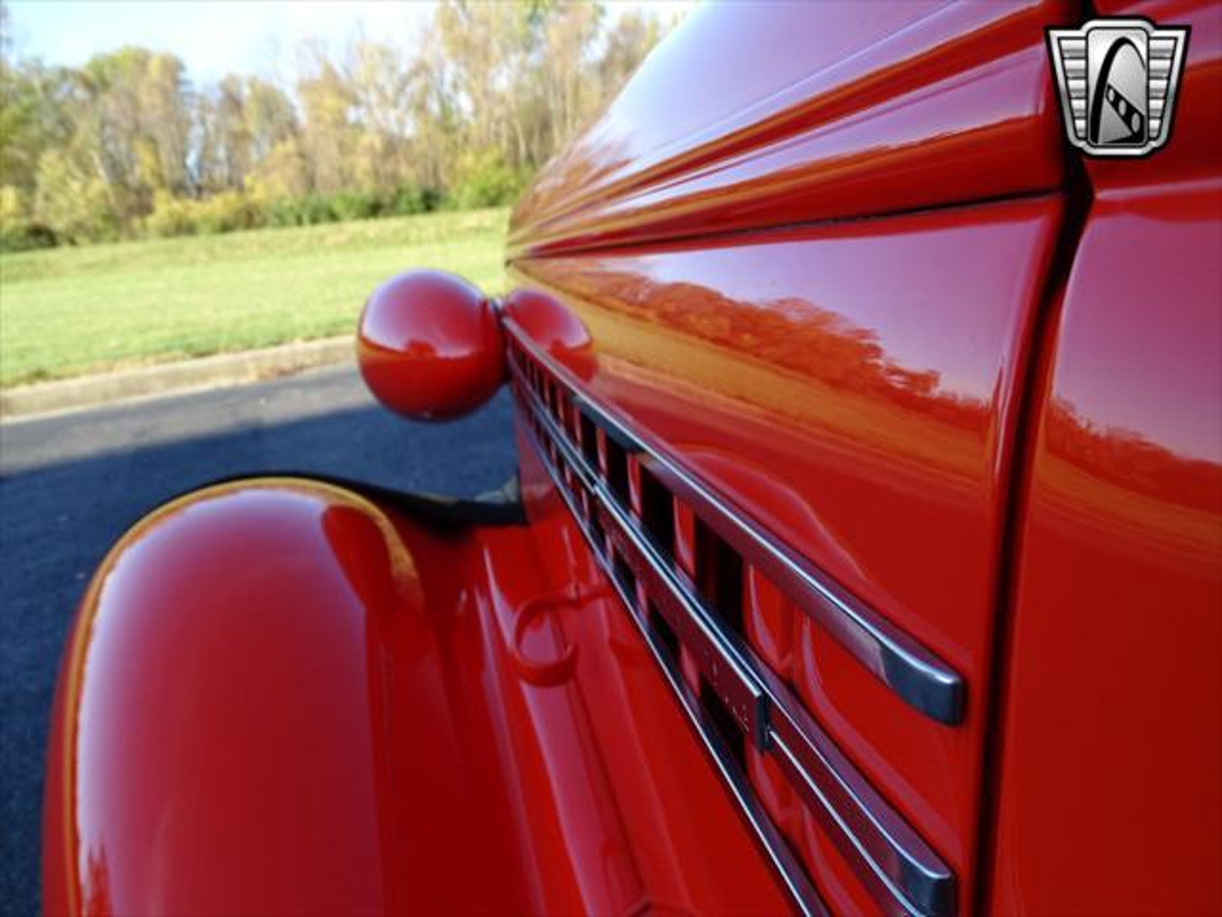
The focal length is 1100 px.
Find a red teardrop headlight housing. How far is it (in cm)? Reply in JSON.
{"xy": [430, 346], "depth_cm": 170.1}
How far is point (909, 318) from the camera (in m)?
0.455
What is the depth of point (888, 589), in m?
0.478
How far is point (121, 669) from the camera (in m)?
0.934
